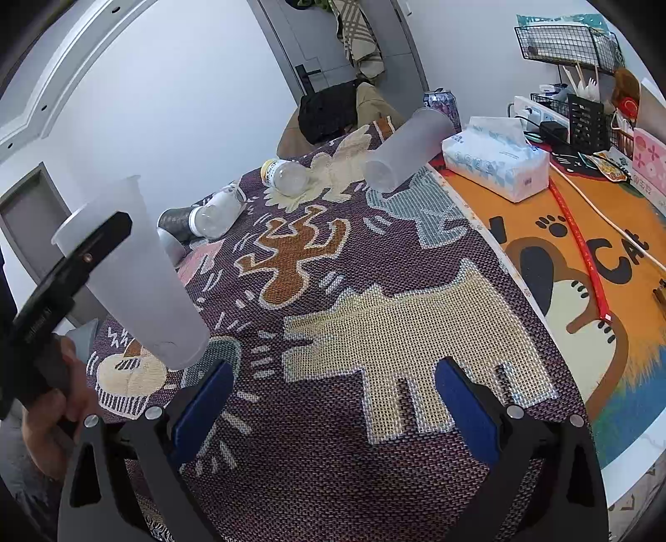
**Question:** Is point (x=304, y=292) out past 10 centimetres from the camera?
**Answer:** Yes

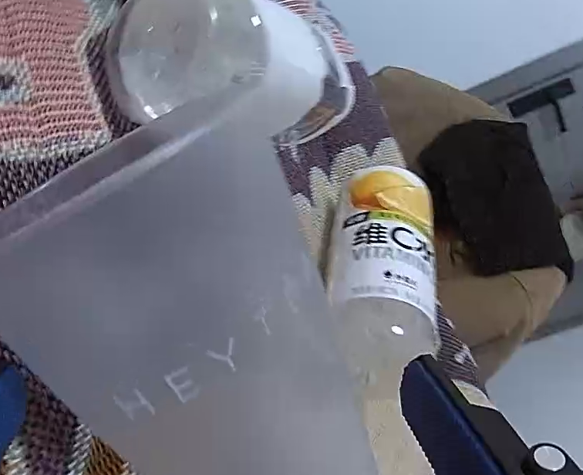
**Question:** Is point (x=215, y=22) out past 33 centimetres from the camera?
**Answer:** No

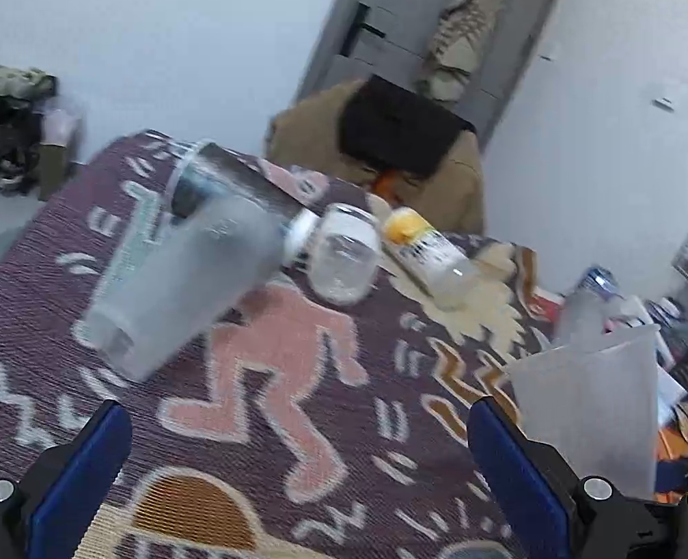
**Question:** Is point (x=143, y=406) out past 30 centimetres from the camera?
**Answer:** No

